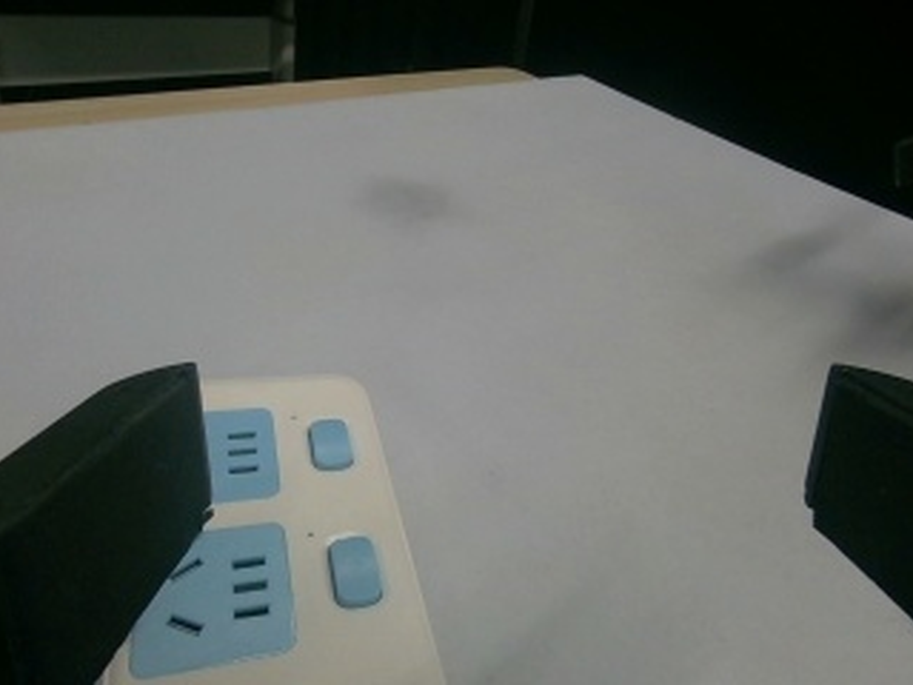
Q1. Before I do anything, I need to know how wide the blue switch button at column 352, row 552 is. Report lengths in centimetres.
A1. 1.1 cm

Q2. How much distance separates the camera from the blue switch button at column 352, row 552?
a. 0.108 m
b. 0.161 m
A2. b.

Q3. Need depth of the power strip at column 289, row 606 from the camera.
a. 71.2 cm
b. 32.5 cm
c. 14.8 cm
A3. c.

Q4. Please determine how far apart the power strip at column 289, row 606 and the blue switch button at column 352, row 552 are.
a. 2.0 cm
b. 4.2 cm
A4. a.

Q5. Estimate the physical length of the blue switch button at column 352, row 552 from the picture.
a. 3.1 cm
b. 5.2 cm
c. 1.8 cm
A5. c.

